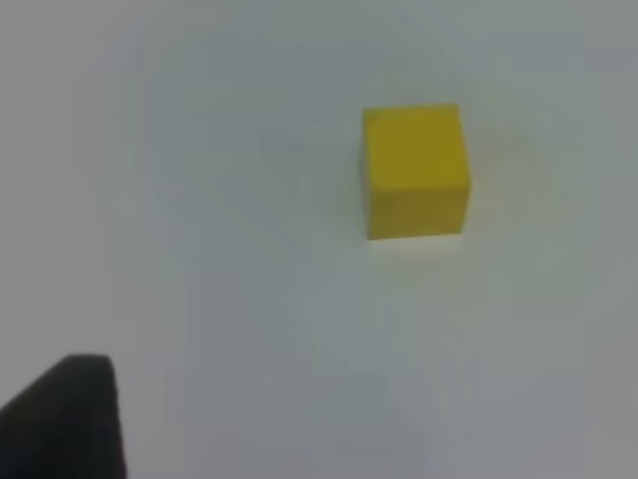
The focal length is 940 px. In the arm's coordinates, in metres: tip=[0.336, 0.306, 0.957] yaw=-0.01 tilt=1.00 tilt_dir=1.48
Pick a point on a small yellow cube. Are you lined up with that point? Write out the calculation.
Small yellow cube: at (417, 172)
Spot straight below the gripper: below the picture
Error right in the picture ≈ 0.029 m
Error up in the picture ≈ 0.151 m
Picture right, in the arm's axes = (cos(yaw), sin(yaw)) = (cos(-0.01), sin(-0.01)) = (1.000, -0.010)
Picture up, in the arm's axes = (-sin(yaw), cos(yaw)) = (0.010, 1.000)
Move = error right × picture right + error up × picture up = 0.029 × (1.000, -0.010) + 0.151 × (0.010, 1.000) = (0.031, 0.151) m
Target = tip + move = (0.336, 0.306) + (0.031, 0.151) = (0.367, 0.457) m
Length of the move = √(0.031² + 0.151²) = 0.154 m
Lined up (within 0.02 m)? 0.154 ≥ 0.02, so no
